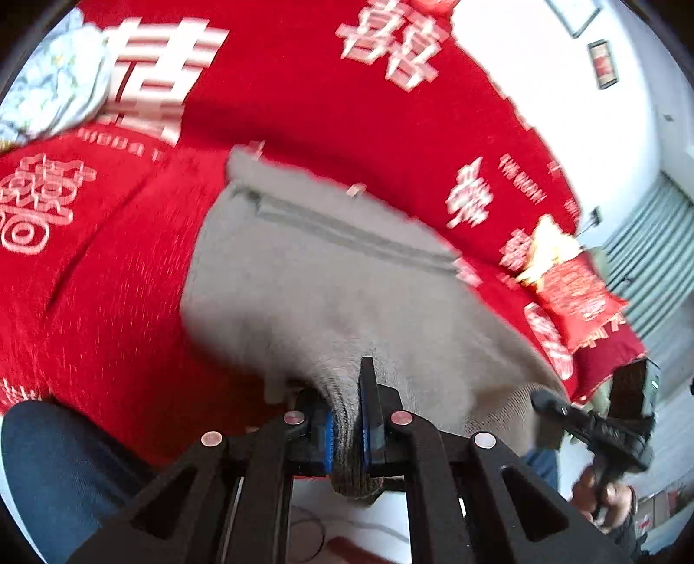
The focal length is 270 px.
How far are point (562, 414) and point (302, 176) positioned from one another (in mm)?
531

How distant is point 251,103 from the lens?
0.386 meters

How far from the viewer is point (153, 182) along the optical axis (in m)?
0.279

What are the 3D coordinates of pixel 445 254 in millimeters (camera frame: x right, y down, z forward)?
(175, -76, 464)

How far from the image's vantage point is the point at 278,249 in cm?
27.2

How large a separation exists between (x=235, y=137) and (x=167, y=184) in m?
0.233

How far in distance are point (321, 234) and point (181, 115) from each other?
413 millimetres

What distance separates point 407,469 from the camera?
0.213 ft

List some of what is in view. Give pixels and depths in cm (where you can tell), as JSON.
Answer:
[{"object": "crumpled white floral cloth", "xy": [47, 95]}, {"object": "red pillow", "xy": [581, 299]}, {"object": "red bedspread", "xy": [303, 108], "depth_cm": 42.2}, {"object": "grey garment", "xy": [325, 295], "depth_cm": 26.1}]

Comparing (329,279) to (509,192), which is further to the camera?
(509,192)

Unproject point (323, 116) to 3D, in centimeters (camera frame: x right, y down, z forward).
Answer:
(-5.1, -35.5, 44.3)

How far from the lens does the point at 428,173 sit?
58.1 centimetres

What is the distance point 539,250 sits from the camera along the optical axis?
0.845m

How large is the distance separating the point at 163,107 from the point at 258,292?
484 mm

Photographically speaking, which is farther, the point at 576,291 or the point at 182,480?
the point at 576,291

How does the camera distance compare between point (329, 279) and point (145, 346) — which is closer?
point (145, 346)

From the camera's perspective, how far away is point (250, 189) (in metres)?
0.295

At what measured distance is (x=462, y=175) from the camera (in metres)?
0.624
